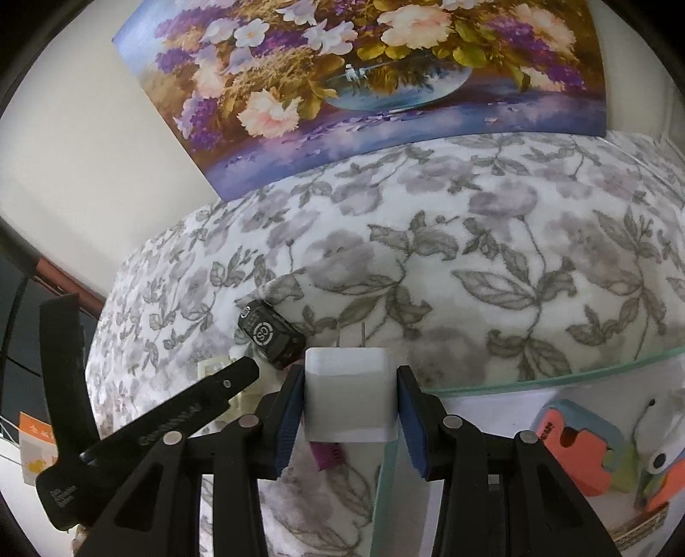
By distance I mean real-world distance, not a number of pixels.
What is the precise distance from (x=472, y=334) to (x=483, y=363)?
0.79 inches

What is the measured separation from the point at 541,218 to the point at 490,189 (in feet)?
0.18

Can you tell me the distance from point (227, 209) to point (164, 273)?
6.14 inches

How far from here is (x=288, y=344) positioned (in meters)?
0.18

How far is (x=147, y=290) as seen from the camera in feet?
1.23

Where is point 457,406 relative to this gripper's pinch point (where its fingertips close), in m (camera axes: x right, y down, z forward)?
(0.064, 0.026, 0.008)

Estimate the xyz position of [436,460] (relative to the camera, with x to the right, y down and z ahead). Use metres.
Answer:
(0.024, 0.044, 0.060)

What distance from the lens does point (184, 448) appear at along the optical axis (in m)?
0.06

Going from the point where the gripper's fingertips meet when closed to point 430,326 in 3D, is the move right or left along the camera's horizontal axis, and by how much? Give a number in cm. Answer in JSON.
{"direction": "right", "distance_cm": 5.5}

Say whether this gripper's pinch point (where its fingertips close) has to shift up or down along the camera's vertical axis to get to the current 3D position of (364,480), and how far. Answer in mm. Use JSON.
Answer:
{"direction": "down", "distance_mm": 77}

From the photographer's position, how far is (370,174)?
26.3 cm

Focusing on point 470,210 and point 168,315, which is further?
point 168,315

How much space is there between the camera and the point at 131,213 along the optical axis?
1.432 ft

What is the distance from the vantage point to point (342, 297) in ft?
0.68

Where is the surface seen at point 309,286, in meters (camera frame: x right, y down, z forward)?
(-0.031, -0.012, 0.215)

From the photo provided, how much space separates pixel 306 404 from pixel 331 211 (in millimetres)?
206

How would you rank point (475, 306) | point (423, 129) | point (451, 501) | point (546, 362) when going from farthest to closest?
point (423, 129) → point (475, 306) → point (546, 362) → point (451, 501)

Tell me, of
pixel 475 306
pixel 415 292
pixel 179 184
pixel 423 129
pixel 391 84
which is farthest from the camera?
pixel 179 184

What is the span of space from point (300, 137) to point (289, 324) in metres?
0.24

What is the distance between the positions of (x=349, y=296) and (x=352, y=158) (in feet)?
0.64

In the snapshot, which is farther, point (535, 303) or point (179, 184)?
point (179, 184)

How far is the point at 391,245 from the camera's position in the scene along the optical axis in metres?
0.21

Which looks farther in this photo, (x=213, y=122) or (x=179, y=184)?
(x=179, y=184)

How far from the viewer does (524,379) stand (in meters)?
0.13

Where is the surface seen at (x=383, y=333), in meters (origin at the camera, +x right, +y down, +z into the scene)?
(0.025, 0.022, 0.180)

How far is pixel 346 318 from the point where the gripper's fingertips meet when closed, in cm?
7.2

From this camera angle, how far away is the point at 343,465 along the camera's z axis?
14.9 cm
